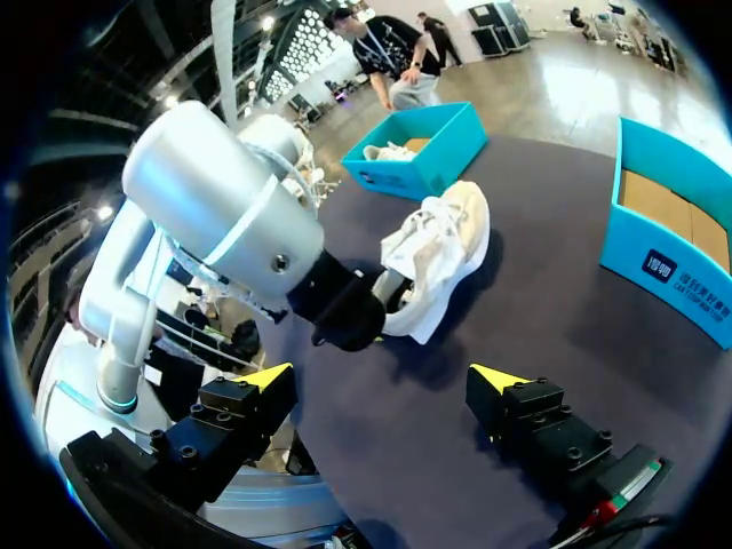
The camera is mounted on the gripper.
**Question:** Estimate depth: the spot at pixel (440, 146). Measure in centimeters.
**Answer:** 50.4

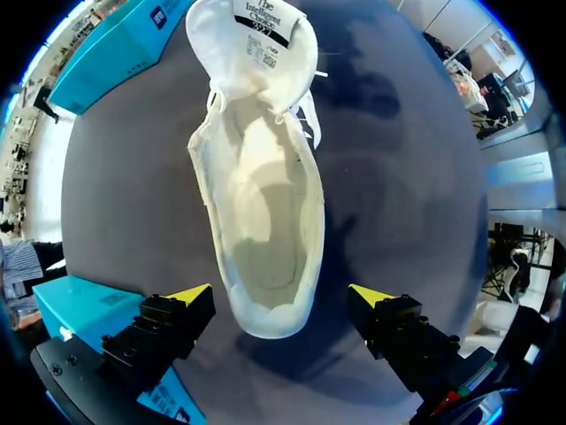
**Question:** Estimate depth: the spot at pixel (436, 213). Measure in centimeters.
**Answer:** 20.2

